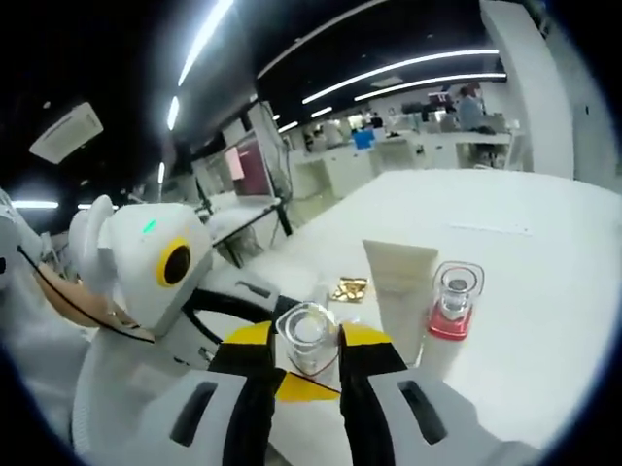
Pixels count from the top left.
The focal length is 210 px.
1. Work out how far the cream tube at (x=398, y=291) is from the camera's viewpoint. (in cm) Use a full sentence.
Relative to the camera, the cream tube at (x=398, y=291) sits at a depth of 14.9 cm.
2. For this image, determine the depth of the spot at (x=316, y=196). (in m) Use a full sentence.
Measured from the camera, the spot at (x=316, y=196) is 3.773 m away.
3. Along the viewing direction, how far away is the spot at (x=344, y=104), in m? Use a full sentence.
Seen from the camera, the spot at (x=344, y=104) lies at a depth of 4.439 m.
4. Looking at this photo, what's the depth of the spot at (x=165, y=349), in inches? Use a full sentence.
The z-distance from the camera to the spot at (x=165, y=349) is 3.7 in.
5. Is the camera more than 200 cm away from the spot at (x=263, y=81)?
yes
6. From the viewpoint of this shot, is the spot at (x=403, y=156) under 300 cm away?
yes
